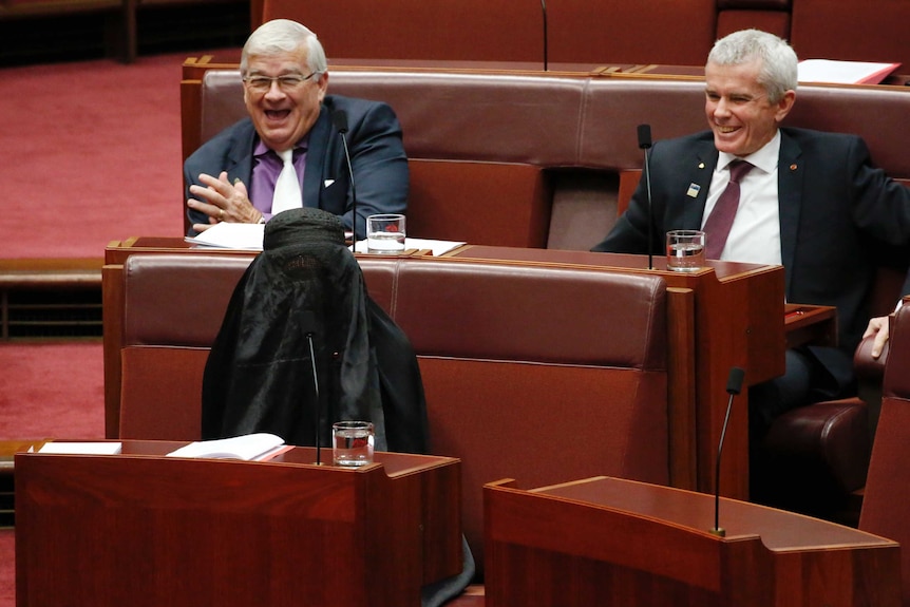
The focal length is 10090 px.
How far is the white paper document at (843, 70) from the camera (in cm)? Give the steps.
Opposite edges: (797, 67), (894, 70)
Actual size parallel to the image plane ≈ 19.5 cm
Apparent size = √((894 - 797)² + (70 - 67)²) = 97 px
Depth = focal length · actual size / apparent size = 10090 · 19.5 / 97 = 2028.4 cm
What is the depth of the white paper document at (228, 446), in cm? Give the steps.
Opposite edges: (166, 456), (283, 440)
Actual size parallel to the image plane ≈ 22.4 cm
Apparent size = √((283 - 166)² + (456 - 440)²) = 118 px
Depth = focal length · actual size / apparent size = 10090 · 22.4 / 118 = 1915.4 cm
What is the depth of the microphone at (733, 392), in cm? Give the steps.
Opposite edges: (736, 367), (715, 535)
Actual size parallel to the image plane ≈ 31.6 cm
Apparent size = √((736 - 715)² + (535 - 367)²) = 169 px
Depth = focal length · actual size / apparent size = 10090 · 31.6 / 169 = 1886.7 cm
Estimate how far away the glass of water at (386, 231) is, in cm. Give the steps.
Opposite edges: (385, 214), (385, 253)
Actual size parallel to the image plane ≈ 7.7 cm
Apparent size = 253 - 214 = 39 px
Depth = focal length · actual size / apparent size = 10090 · 7.7 / 39 = 1992.1 cm
